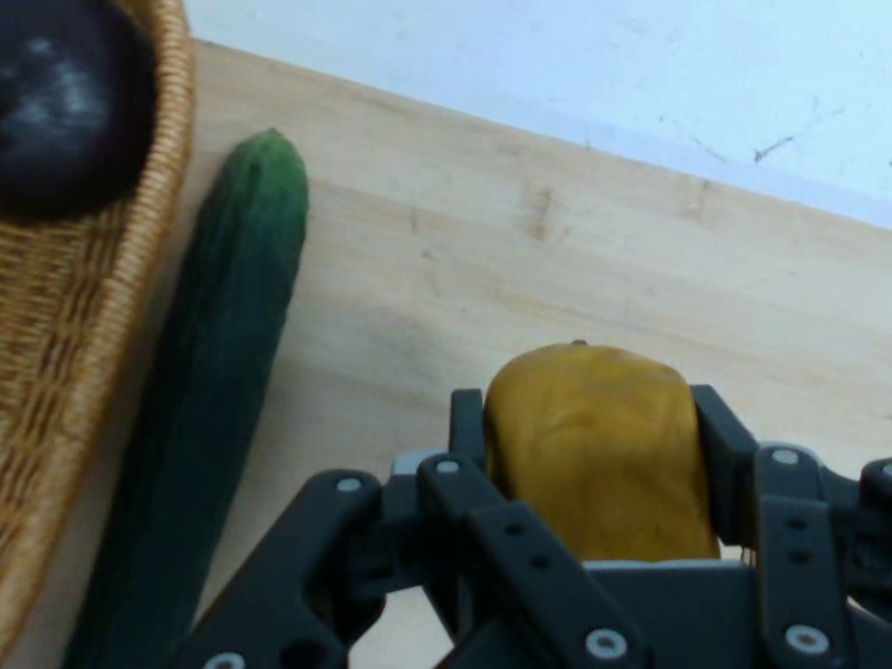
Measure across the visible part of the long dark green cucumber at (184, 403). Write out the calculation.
Real size ≈ 3.8 cm
Edges: (143, 391), (256, 425)
Size in the image = √((256 − 143)² + (425 − 391)²) = 118 px
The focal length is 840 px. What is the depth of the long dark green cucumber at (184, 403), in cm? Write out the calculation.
Distance = focal length × real size ÷ size in the image = 840 × 3.8 ÷ 118 = 27.1 cm
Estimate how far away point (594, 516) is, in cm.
16.3
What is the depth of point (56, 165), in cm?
26.4
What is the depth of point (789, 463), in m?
0.145
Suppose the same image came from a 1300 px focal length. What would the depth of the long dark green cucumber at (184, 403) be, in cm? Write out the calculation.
Distance = focal length × real size ÷ size in the image = 1300 × 3.8 ÷ 118 = 41.9 cm
